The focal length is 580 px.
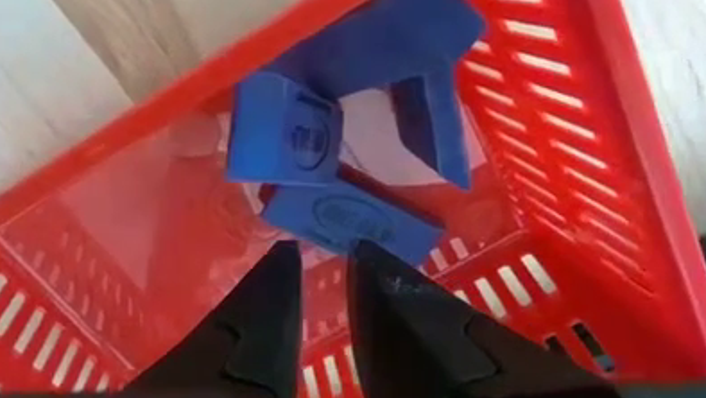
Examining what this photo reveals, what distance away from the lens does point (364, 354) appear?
9.9cm

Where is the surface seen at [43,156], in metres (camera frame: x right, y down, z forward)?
(-0.075, -0.010, 0.134)

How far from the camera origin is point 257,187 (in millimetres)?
147

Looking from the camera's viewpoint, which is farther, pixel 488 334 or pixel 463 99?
pixel 463 99

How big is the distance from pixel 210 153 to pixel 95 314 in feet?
0.18

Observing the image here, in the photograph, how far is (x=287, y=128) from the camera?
10.9 cm

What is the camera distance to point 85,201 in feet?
0.46

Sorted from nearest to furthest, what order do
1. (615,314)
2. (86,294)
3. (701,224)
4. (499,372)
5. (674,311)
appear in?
(499,372)
(674,311)
(615,314)
(86,294)
(701,224)

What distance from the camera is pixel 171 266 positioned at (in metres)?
0.15

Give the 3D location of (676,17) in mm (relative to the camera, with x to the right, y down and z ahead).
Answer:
(74, -42, 142)

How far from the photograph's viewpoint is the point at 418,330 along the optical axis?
0.08m

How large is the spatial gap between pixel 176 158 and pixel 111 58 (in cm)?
2.8

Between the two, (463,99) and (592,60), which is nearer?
(592,60)

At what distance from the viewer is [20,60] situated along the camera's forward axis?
12.2 cm

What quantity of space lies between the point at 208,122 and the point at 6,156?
50mm

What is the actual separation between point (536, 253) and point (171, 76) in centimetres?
9.8

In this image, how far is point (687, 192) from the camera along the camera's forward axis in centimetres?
16.8

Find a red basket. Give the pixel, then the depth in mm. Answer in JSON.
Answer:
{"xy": [568, 194], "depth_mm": 117}
